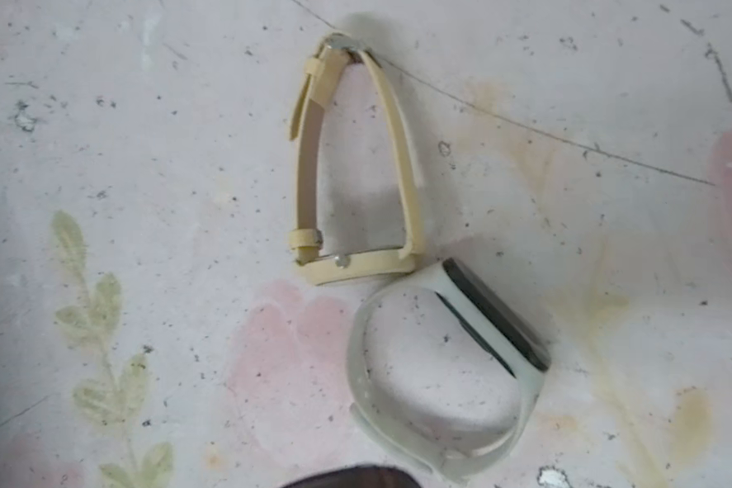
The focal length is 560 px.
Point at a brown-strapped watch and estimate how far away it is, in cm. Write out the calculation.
Position in the image: (340, 52)
Opposite edges: (329, 34), (361, 277)
Span in the image = sqrt((361 - 329)**2 + (277 - 34)**2) = 245 px
Physical span ~ 7.6 cm
Distance from the camera = focal length * physical span / span in the image = 560 * 7.6 / 245 = 17.4 cm
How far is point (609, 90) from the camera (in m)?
0.178
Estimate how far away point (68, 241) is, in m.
0.231
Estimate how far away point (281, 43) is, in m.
0.203
